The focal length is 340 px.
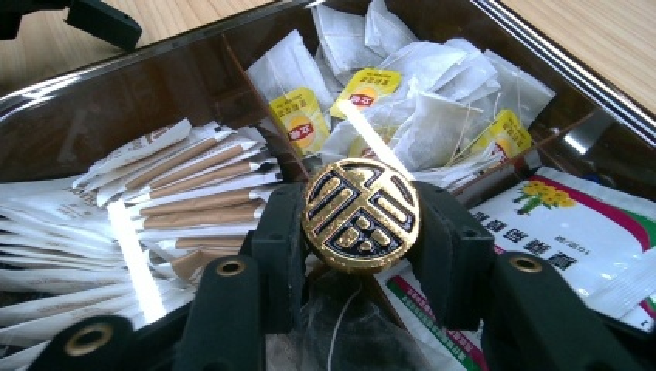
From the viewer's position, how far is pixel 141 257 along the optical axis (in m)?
0.116

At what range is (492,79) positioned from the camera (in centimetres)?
15.6

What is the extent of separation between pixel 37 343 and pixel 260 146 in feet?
0.344

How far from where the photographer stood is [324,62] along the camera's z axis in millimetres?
178

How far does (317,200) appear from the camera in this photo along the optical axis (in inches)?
3.57

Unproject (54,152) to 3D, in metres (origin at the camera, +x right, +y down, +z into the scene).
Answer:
(-0.128, -0.015, 0.157)

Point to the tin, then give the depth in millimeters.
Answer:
(95, 85), 150 millimeters

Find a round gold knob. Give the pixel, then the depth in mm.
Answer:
[359, 214], 87 mm

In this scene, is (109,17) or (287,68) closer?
(287,68)

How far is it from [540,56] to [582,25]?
0.478ft

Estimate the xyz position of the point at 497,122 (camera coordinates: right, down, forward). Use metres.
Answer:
(0.080, -0.029, 0.158)

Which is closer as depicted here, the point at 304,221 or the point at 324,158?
the point at 304,221

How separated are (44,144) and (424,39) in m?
0.205

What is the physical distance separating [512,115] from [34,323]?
206 mm

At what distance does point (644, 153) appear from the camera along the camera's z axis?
135mm

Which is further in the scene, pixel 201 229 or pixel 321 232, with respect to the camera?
pixel 201 229

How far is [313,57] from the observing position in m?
0.180

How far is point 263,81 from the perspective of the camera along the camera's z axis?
0.175 meters

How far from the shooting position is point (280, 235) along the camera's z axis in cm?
7.2
